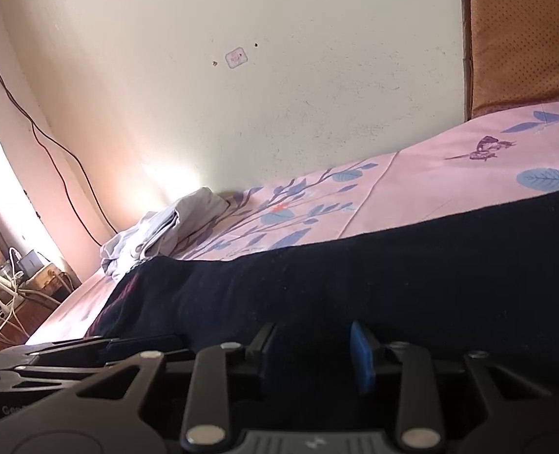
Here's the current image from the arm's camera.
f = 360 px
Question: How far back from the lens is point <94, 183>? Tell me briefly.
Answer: Looks like 79.8 cm.

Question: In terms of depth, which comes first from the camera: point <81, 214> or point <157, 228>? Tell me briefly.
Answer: Closer: point <157, 228>

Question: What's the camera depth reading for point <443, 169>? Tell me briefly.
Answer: Estimated at 32.2 cm.

